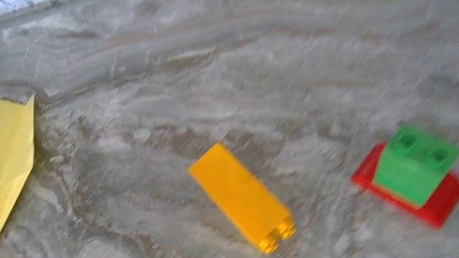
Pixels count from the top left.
how wide the orange block at (243, 197) is? Tell me briefly.
=> Width-wise, the orange block at (243, 197) comes in at 0.033 meters.
The orange block at (243, 197) — real length? Tell me briefly.
=> At its longest, the orange block at (243, 197) measures roughly 0.082 meters.
please estimate depth for the green-on-red block at (412, 174)
Tell me briefly.
=> The camera is separated from the green-on-red block at (412, 174) by 0.200 meters.
Depth estimate for the orange block at (243, 197), please. Tell me briefly.
=> The orange block at (243, 197) appears at a camera distance of 0.252 meters.
